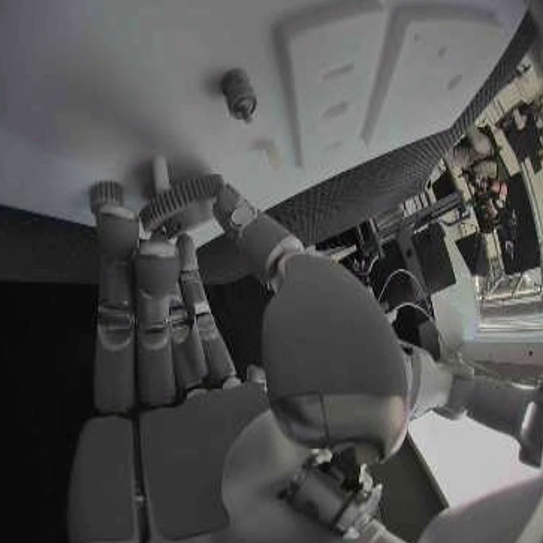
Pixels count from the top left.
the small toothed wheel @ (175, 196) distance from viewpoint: 4 in.
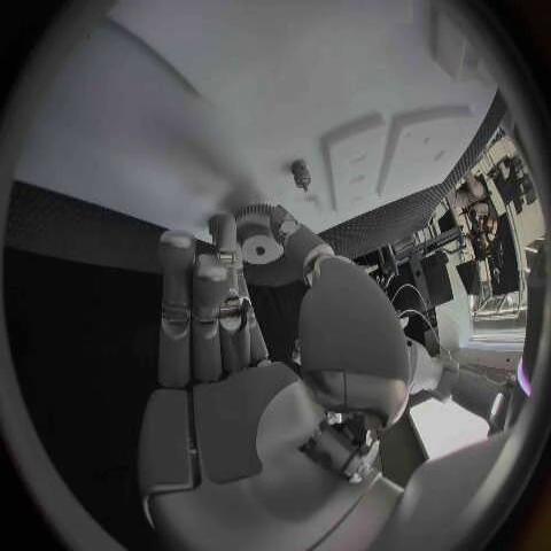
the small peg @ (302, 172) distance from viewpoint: 4 in.
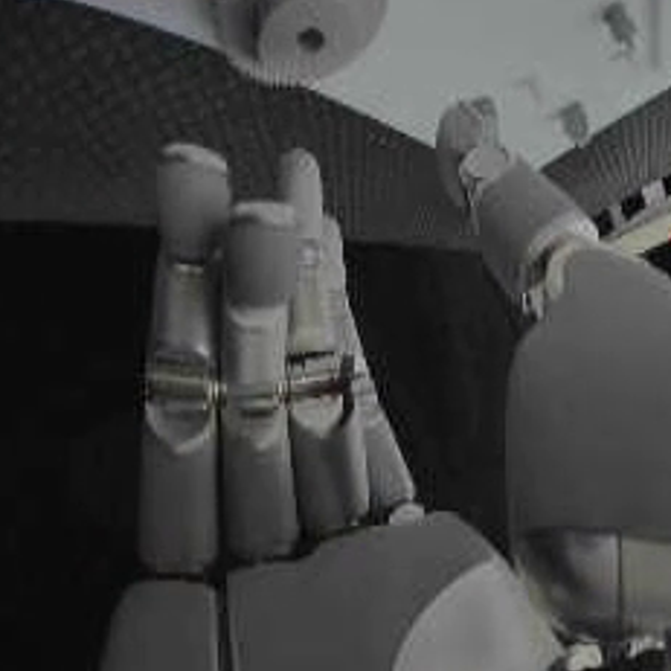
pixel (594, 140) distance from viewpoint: 12 in.
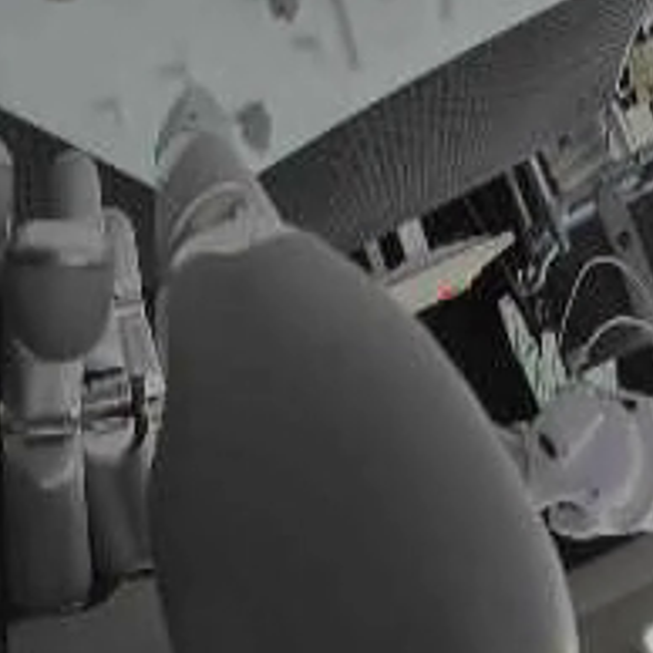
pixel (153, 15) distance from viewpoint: 7 in.
